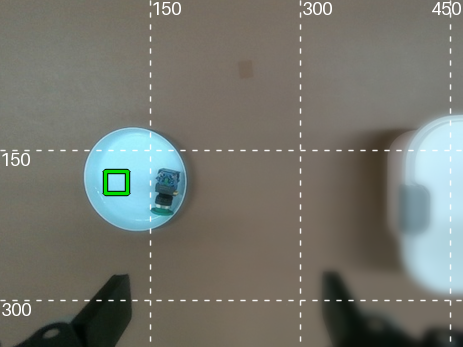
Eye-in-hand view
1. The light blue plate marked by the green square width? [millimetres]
Approx. 186 mm.
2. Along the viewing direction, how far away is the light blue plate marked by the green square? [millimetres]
Approx. 587 mm.
